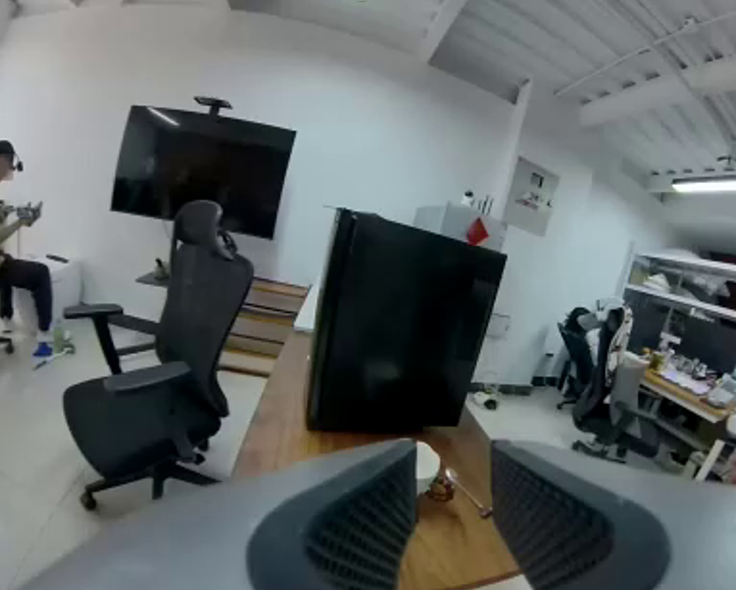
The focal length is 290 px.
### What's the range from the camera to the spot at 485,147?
Around 214.6cm.

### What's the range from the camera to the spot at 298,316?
Around 133.0cm.

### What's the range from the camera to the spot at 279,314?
Around 217.7cm.

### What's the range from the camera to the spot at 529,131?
Around 196.0cm.

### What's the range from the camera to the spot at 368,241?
Around 54.3cm.

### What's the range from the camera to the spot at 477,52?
Around 183.8cm.

